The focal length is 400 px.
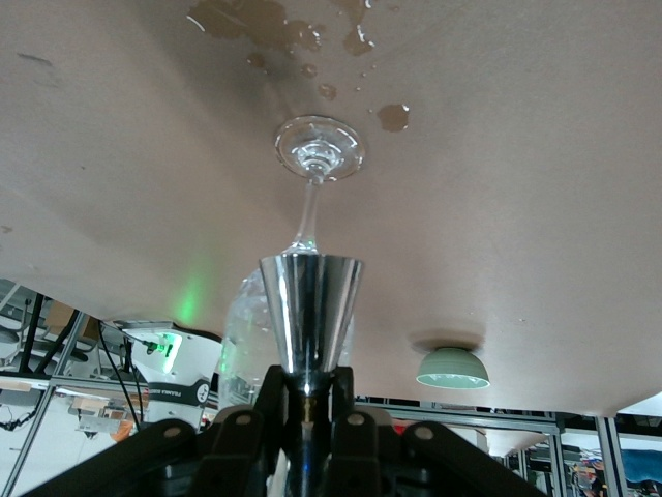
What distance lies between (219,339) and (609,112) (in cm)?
82.6

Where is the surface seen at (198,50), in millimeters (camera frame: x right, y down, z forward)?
(-83, -123, 242)

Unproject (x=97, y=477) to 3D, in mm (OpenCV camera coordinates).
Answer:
(-55, 52, 92)

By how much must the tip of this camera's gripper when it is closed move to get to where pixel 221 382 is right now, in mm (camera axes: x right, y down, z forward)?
(-60, 19, 85)

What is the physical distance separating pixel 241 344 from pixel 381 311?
15.44 inches

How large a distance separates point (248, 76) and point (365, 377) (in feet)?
3.19

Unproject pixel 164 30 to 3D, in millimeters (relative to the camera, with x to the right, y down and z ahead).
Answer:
(-99, -130, 232)

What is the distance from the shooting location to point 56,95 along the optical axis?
0.29 meters

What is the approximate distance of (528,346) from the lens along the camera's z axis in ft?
2.27

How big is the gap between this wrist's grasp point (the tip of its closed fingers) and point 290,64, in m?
0.19

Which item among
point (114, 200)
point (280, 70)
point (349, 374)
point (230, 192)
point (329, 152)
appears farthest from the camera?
point (114, 200)

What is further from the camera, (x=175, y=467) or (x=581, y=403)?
(x=581, y=403)

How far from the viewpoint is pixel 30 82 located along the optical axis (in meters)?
0.28

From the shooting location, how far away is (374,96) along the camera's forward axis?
25.7cm

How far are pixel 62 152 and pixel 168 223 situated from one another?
122 mm

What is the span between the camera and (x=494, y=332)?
64.4 cm

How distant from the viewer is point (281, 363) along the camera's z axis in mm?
145

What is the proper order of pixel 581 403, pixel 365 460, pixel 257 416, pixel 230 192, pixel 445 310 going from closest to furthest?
pixel 365 460
pixel 257 416
pixel 230 192
pixel 445 310
pixel 581 403

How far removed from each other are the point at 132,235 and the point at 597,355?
0.76m

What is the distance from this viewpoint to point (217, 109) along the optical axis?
0.929ft

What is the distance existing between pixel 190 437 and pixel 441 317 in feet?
1.77

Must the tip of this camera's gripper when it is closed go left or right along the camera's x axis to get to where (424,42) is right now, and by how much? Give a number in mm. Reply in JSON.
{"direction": "right", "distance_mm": 60}

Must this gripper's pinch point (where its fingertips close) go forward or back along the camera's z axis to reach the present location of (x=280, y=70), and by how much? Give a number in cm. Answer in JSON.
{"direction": "forward", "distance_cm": 8.4}

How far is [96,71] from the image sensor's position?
0.27 meters

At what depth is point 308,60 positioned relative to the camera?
0.24 metres

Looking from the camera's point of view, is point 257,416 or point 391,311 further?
point 391,311

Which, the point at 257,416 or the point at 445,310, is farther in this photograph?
the point at 445,310
